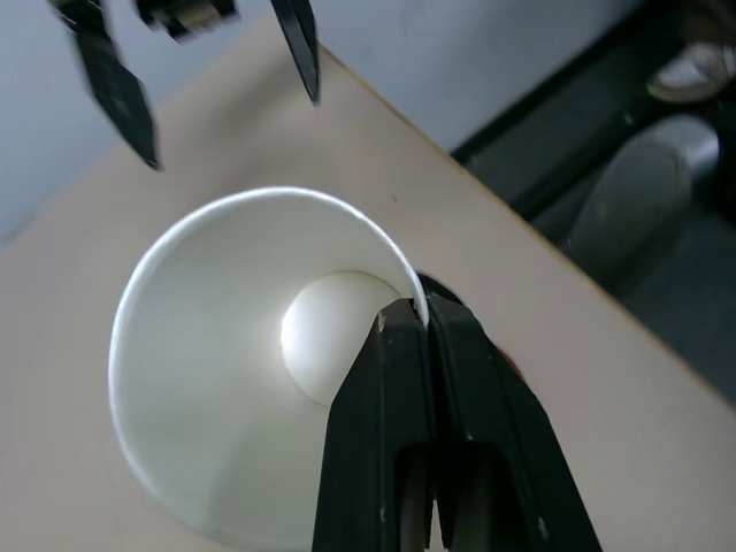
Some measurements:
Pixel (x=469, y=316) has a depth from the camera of 7.6 centimetres.
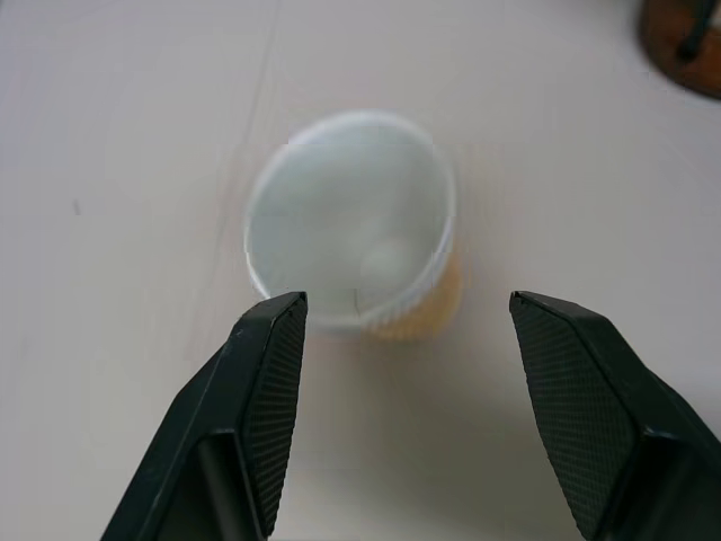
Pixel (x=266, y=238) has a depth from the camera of 16.7 centimetres.
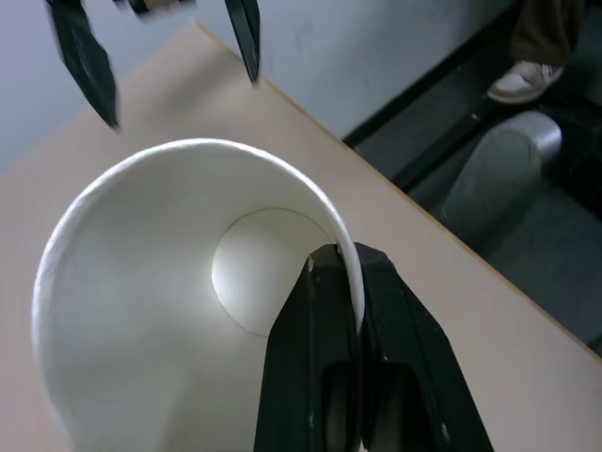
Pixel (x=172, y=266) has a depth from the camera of 12.0 centimetres.
